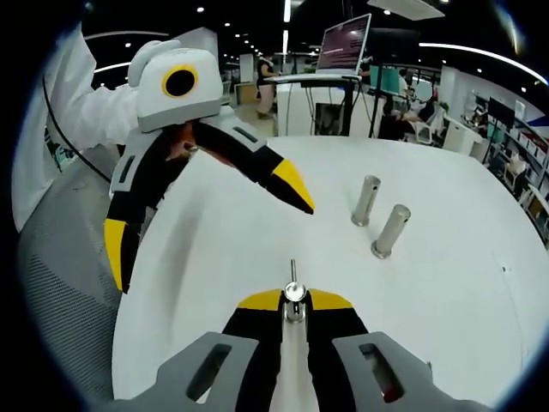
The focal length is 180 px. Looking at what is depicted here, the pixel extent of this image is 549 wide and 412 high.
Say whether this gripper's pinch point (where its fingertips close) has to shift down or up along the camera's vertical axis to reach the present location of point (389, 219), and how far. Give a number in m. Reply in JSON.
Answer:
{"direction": "up", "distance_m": 0.053}

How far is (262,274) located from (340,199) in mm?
157

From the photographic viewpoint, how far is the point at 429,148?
1.524 ft

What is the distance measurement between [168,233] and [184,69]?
20.8 cm

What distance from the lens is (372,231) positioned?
213mm

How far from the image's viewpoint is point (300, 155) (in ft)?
1.208

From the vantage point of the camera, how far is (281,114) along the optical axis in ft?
5.320

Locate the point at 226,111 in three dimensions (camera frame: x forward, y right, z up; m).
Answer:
(0.151, -0.058, 0.096)

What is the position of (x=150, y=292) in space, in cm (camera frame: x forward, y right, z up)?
(14.9, -15.4, -9.3)

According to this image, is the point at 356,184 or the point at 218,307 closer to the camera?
the point at 218,307

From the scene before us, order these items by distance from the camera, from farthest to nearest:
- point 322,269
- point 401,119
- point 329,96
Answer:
1. point 401,119
2. point 329,96
3. point 322,269

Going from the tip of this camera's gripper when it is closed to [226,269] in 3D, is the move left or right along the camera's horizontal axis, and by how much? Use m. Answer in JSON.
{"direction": "left", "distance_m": 0.067}

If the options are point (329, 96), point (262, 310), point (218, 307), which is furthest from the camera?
point (329, 96)

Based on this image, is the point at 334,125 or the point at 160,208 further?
the point at 334,125

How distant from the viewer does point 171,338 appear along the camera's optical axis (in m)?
0.115

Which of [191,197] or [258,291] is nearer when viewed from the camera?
[258,291]

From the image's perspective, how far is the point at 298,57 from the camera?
3.771 metres

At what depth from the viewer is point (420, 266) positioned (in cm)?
16.7

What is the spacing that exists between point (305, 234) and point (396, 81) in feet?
5.748

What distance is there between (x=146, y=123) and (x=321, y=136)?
0.432 meters

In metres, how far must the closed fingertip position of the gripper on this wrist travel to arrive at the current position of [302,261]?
0.063

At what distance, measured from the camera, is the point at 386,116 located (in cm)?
176.0

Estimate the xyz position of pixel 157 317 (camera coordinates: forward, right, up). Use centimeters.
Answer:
(12.9, -13.4, -11.1)

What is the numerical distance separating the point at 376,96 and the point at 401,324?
1783 millimetres

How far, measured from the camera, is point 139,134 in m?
0.107

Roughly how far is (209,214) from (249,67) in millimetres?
5554

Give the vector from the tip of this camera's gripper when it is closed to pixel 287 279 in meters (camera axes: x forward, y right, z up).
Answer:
(0.046, -0.002, -0.007)
